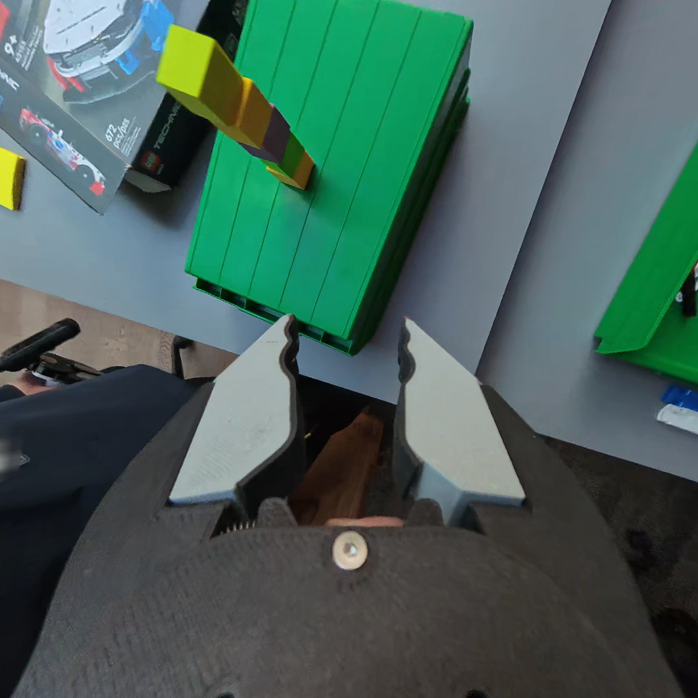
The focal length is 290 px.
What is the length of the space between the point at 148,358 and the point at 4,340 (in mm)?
919

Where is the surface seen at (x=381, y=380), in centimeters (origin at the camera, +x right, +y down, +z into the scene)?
(4.2, 4.1, 38.0)

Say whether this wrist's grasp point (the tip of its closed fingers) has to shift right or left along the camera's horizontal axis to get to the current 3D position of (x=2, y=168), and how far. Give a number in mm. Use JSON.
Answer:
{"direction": "left", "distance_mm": 518}

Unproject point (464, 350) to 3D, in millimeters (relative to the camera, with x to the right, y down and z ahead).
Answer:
(139, 2, 353)

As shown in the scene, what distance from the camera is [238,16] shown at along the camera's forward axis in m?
0.31

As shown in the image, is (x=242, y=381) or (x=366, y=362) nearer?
(x=242, y=381)

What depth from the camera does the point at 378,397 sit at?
38.3 centimetres

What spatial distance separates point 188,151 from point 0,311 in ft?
6.47

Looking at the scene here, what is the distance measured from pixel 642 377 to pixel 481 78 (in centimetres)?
40.5

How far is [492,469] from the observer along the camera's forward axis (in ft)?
0.22

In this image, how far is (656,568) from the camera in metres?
1.07

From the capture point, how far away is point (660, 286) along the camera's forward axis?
0.29 metres

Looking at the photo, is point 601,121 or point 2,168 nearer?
point 601,121

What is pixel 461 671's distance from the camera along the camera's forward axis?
3.8 centimetres

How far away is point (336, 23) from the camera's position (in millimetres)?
237

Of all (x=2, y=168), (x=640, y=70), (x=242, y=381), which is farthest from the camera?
(x=2, y=168)

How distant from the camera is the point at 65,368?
0.55 metres

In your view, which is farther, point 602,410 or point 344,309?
point 602,410

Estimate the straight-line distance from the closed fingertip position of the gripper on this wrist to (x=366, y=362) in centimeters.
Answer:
23.1

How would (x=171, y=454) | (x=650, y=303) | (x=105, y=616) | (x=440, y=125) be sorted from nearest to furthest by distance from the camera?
(x=105, y=616) → (x=171, y=454) → (x=440, y=125) → (x=650, y=303)

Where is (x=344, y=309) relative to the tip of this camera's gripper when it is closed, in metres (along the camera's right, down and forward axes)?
(-0.004, -0.023, 0.120)

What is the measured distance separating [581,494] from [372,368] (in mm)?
318

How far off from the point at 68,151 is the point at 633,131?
652 millimetres

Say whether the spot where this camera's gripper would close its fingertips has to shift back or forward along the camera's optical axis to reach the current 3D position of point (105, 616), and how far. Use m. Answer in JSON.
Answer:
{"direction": "back", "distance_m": 0.108}

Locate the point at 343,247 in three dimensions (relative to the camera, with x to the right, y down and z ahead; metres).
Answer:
(-0.005, -0.092, 0.263)

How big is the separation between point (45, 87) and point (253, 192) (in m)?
0.30

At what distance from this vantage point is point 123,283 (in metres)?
0.44
